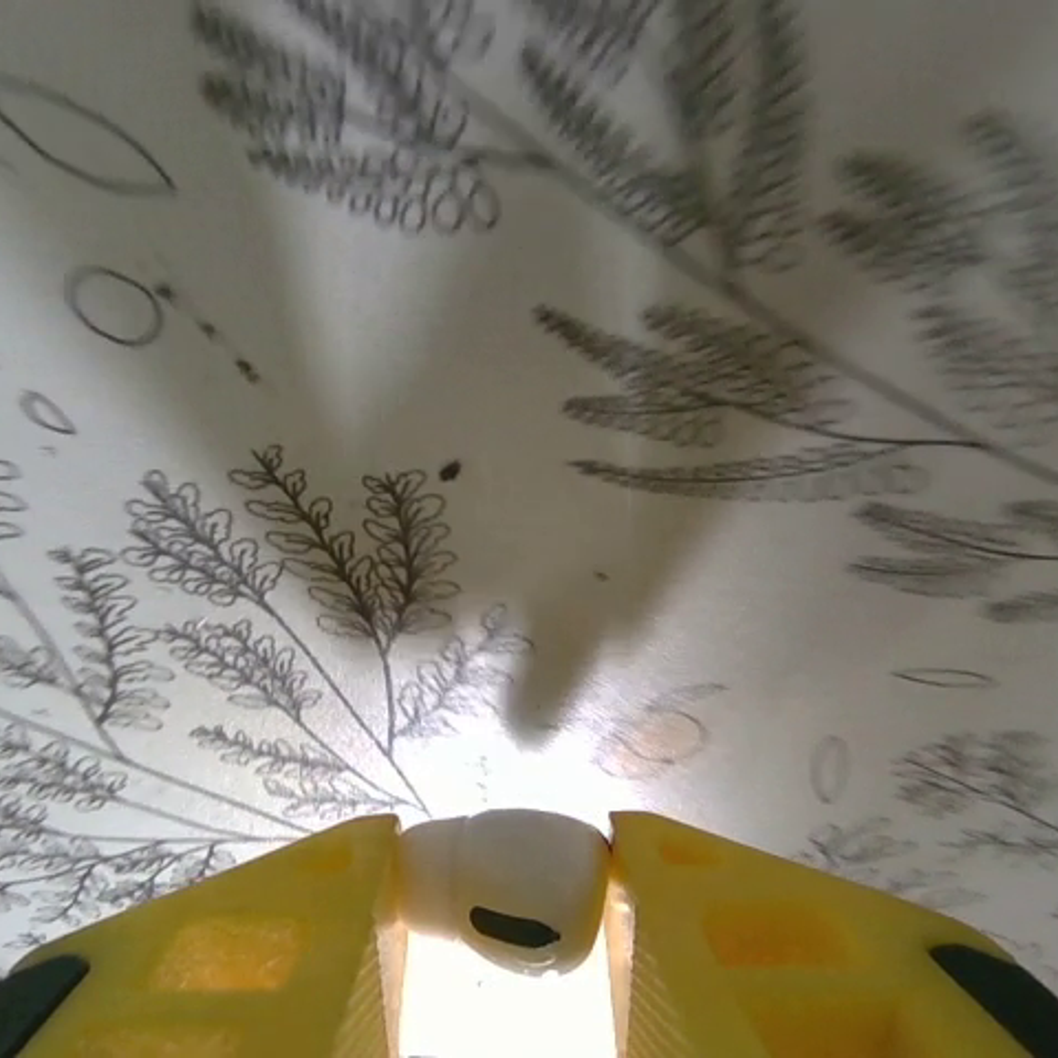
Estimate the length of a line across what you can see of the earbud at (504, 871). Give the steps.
Actual size ≈ 1.6 cm
Edge pixels: (504, 810), (504, 966)
Size in the image = 966 - 810 = 156 px
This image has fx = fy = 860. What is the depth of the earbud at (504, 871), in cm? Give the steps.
Distance from the camera = focal length · actual size / size in the image = 860 · 1.6 / 156 = 8.8 cm
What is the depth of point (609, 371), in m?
0.064
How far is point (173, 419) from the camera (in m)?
0.066
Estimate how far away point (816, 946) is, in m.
0.069
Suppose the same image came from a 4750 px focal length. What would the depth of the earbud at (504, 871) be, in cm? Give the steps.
Distance from the camera = focal length · actual size / size in the image = 4750 · 1.6 / 156 = 48.7 cm
